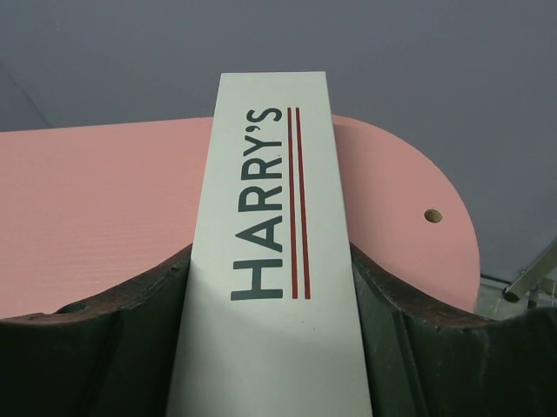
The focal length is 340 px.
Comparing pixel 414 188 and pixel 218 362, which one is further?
pixel 414 188

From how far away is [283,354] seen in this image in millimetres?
93

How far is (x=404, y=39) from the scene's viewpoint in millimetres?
303

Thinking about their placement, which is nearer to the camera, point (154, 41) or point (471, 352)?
point (471, 352)

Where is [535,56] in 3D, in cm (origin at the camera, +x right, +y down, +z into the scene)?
(20.8, -12.4, 28.0)

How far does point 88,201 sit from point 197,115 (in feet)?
0.99

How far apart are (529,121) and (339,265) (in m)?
0.32

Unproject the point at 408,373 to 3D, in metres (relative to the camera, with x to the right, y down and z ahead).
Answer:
(0.022, 0.030, 0.060)

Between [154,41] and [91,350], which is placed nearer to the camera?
[91,350]

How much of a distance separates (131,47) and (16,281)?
1.126 ft

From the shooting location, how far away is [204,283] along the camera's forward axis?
4.22 inches

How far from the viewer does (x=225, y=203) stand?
128 millimetres

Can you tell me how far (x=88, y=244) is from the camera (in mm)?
166

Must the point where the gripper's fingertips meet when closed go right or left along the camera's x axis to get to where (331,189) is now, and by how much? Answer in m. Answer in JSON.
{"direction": "right", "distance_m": 0.023}

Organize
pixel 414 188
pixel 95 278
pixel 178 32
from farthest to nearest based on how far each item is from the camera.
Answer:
1. pixel 178 32
2. pixel 414 188
3. pixel 95 278

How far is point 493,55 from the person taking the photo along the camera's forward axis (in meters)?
0.29

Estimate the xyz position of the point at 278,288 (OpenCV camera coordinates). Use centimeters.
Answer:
(-0.2, 2.5, 10.5)

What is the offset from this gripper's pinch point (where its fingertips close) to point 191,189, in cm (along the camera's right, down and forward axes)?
(-4.5, -2.8, 3.5)

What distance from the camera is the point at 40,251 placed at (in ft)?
0.54

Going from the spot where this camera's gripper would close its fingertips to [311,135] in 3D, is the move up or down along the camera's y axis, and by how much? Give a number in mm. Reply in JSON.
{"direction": "up", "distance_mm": 50}

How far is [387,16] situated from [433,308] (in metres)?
0.29

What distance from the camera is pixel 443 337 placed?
0.05m

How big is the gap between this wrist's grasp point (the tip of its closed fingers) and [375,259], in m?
0.04

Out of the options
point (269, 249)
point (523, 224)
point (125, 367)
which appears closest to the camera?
point (125, 367)

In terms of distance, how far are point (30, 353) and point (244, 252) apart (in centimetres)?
7.0

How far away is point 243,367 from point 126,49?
43.7 cm

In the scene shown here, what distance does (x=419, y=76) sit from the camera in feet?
1.07
